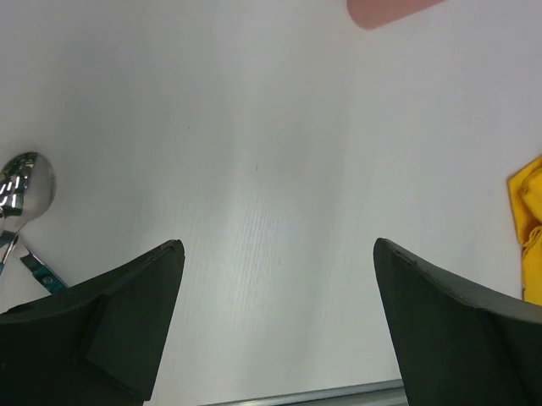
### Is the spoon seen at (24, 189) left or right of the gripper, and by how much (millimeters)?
209 mm to the left

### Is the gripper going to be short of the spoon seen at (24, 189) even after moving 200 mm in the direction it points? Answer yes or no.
No

